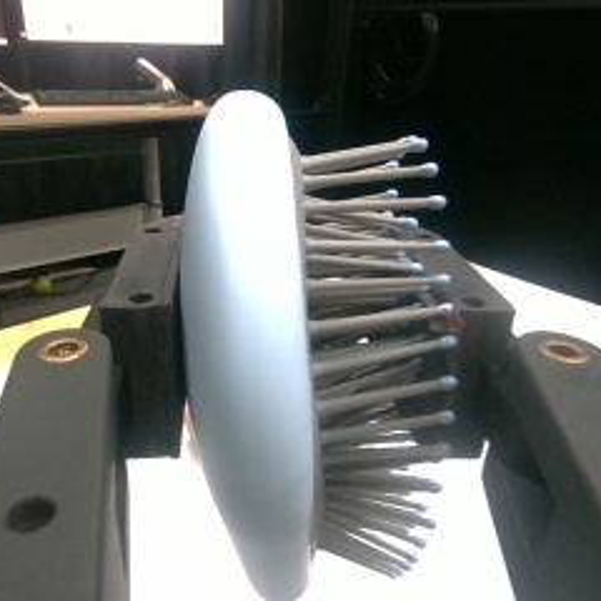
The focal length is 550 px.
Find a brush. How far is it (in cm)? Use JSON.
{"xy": [334, 304], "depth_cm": 9.5}
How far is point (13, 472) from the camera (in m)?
0.057
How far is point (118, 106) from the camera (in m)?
1.514
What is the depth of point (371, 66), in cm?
153.3
